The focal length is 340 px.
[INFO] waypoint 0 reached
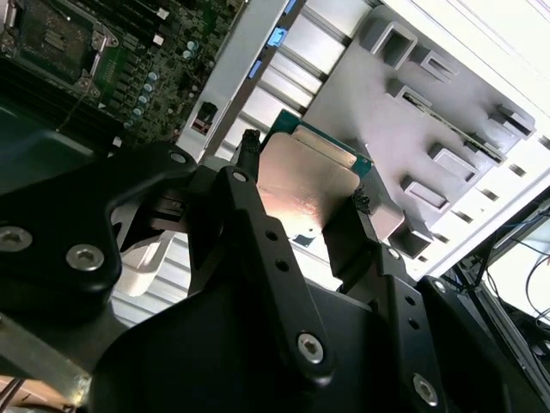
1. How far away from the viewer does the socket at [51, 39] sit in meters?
0.315 m
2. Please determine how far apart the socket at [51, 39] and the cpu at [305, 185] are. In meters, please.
0.316 m
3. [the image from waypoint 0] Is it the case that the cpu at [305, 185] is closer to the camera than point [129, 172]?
No
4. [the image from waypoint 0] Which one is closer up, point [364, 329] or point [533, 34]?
Point [364, 329]
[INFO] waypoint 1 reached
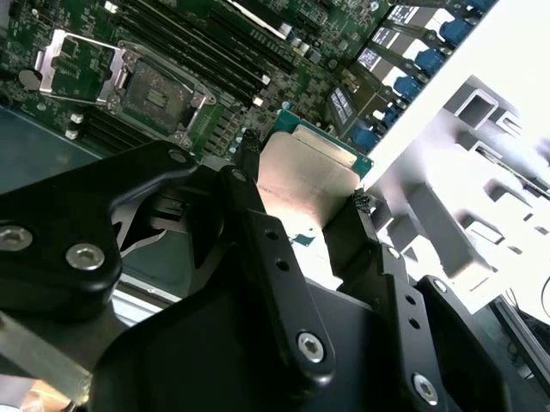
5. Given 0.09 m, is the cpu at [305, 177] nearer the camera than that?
No
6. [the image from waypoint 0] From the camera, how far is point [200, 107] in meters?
0.198 m
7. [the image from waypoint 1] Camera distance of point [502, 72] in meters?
0.337 m
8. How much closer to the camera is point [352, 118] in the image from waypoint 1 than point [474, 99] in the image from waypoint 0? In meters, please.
0.104 m
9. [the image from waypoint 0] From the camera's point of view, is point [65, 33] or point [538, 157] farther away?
Point [538, 157]
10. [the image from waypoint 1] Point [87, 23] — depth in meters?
0.309 m
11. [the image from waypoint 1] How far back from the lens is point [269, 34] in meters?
0.309 m
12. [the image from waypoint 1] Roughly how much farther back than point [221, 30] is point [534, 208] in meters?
0.103 m
